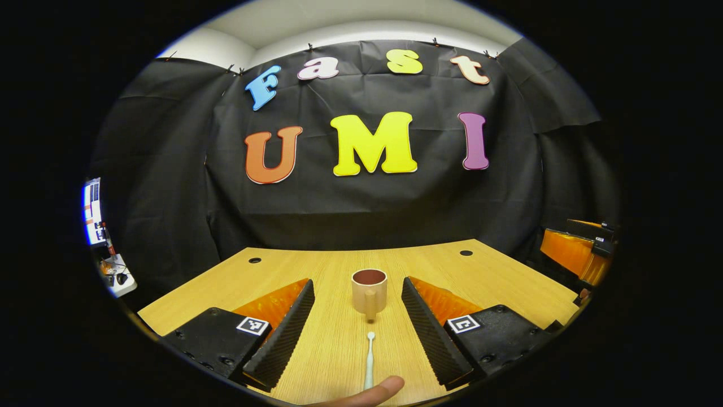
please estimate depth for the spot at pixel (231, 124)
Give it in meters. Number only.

0.650

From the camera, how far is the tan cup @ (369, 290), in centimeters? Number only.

29.7

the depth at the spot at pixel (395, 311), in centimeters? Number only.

32.5

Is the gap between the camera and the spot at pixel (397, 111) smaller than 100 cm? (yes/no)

Yes.

